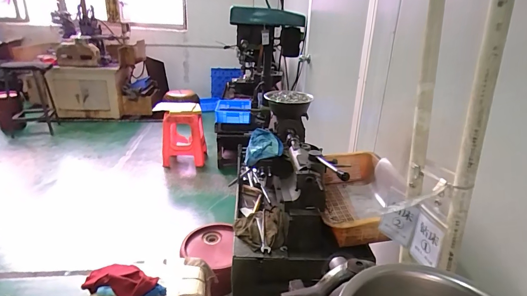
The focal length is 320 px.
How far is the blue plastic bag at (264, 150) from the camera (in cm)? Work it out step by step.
Endpoints: (255, 129), (255, 164)
Physical size ≈ 11.2 cm
Apparent size = 164 − 129 = 35 px
Depth = focal length × physical size / apparent size = 320 × 11.2 / 35 = 102.4 cm
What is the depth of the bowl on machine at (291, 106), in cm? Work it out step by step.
Endpoints: (263, 96), (313, 99)
Physical size ≈ 18.0 cm
Apparent size = √((313 − 263)² + (99 − 96)²) = 50 px
Depth = focal length × physical size / apparent size = 320 × 18.0 / 50 = 115.2 cm
